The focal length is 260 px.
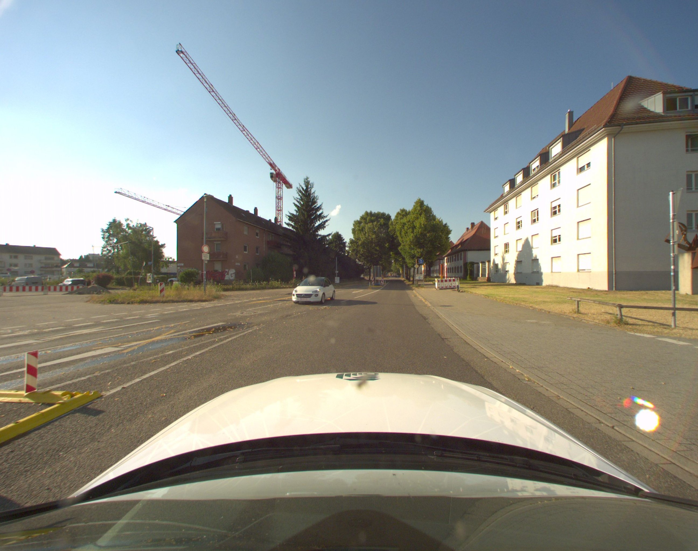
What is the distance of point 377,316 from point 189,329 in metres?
6.24

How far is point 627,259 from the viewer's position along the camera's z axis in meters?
18.6

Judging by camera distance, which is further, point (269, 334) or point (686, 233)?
point (686, 233)

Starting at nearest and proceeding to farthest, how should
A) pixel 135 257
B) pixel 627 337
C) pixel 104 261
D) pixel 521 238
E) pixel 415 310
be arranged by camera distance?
1. pixel 627 337
2. pixel 415 310
3. pixel 521 238
4. pixel 135 257
5. pixel 104 261

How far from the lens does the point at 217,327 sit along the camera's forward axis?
7.78 m

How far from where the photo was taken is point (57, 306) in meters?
15.7

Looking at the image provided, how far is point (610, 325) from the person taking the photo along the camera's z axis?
7542 mm

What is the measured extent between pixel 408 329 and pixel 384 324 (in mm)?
1031

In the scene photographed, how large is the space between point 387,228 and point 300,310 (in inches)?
2138

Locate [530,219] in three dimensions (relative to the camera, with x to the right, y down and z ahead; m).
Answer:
(20.14, -6.10, 29.73)

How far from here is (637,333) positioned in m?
6.62

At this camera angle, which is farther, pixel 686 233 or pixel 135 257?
pixel 135 257

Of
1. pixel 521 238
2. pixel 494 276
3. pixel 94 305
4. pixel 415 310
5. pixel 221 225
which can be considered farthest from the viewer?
pixel 494 276

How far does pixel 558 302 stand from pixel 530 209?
2144cm

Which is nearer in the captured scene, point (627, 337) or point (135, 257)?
point (627, 337)

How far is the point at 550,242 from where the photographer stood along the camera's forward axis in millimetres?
26039

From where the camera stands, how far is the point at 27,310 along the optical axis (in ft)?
45.6

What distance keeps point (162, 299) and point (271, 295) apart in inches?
273

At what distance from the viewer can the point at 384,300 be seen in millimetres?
16424

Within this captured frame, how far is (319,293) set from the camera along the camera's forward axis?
46.1 ft

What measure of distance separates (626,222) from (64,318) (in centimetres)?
3255

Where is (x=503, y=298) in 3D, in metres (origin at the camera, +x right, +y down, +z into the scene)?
(8.61, 1.40, 15.04)

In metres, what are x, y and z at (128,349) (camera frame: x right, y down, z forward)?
(-4.76, 1.57, 5.51)
